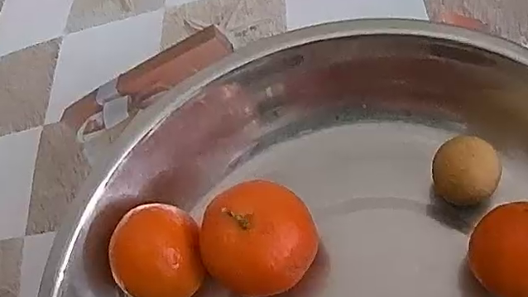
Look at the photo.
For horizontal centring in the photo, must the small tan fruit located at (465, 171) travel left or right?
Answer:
left
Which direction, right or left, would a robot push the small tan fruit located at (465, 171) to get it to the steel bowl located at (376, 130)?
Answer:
left
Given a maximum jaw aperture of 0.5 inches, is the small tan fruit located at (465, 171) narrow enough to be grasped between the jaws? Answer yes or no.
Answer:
no
